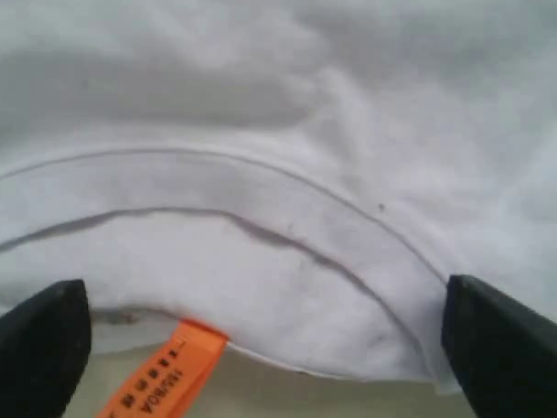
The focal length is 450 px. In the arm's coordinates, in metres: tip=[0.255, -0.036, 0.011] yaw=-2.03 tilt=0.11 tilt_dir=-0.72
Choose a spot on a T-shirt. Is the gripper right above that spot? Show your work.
T-shirt: at (275, 168)
Going straight down, the gripper lands at: (267, 291)
Offset right in the image ≈ 0.003 m
Offset up in the image ≈ 0.034 m
Image right, in the arm's axes = (cos(yaw), sin(yaw)) = (cos(-2.03), sin(-2.03)) = (-0.443, -0.896)
Image up, in the arm's axes = (-sin(yaw), cos(yaw)) = (0.896, -0.443)
Move = offset right × image right + offset up × image up = 0.003 × (-0.443, -0.896) + 0.034 × (0.896, -0.443) = (0.029, -0.018) m
Goal = tip + move = (0.255, -0.036) + (0.029, -0.018) = (0.284, -0.054) m
Distance to move = √(0.029² + (-0.018)²) = 0.034 m
Lined up (within 0.02 m)? 0.034 ≥ 0.02, so no
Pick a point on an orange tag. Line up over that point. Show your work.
Orange tag: at (155, 397)
Going straight down, the gripper lands at: (267, 291)
Offset right in the image ≈ -0.028 m
Offset up in the image ≈ -0.014 m
Image right, in the arm's axes = (cos(yaw), sin(yaw)) = (cos(-2.03), sin(-2.03)) = (-0.443, -0.896)
Image up, in the arm's axes = (-sin(yaw), cos(yaw)) = (0.896, -0.443)
Move = offset right × image right + offset up × image up = -0.028 × (-0.443, -0.896) + (-0.014) × (0.896, -0.443) = (0.000, 0.031) m
Goal = tip + move = (0.255, -0.036) + (0.000, 0.031) = (0.255, -0.005) m
Distance to move = √(0.000² + 0.031²) = 0.031 m
Lined up already (within 0.02 m)? 0.031 ≥ 0.02, so no
